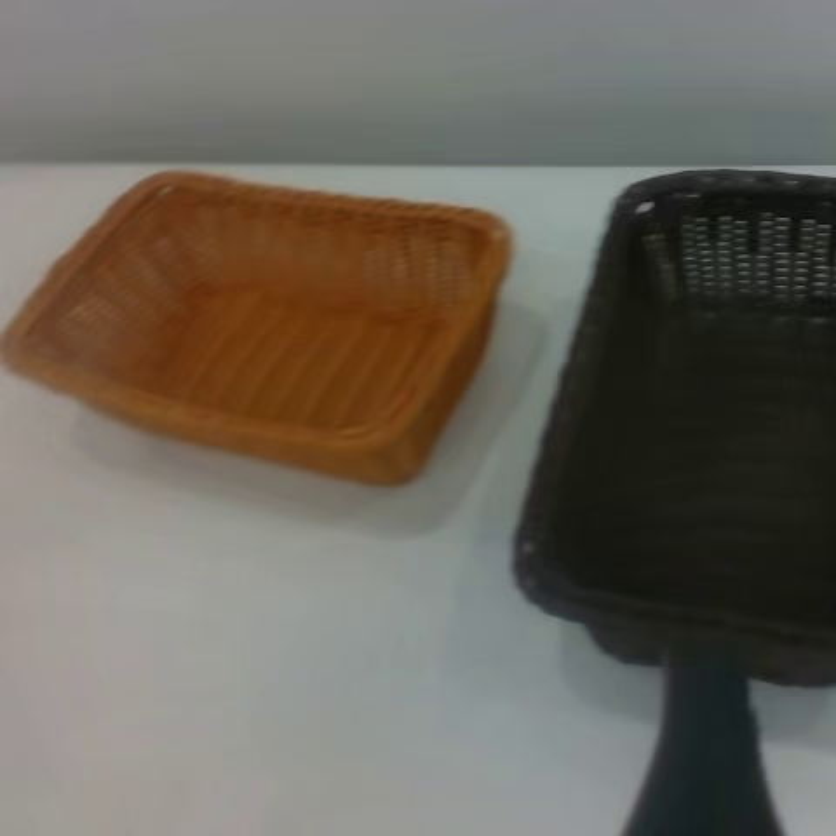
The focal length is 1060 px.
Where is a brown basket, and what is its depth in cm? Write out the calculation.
Location: (307, 330)
Endpoints: (59, 259), (478, 359)
Size in the image = √((478 - 59)² + (359 - 259)²) = 431 px
Physical size ≈ 26.8 cm
Distance from the camera = focal length · physical size / size in the image = 1060 · 26.8 / 431 = 65.9 cm
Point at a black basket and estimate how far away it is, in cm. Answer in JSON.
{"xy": [749, 483], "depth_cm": 58.7}
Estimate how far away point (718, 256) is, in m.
0.635
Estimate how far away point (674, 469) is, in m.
0.601
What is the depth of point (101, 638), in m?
0.613
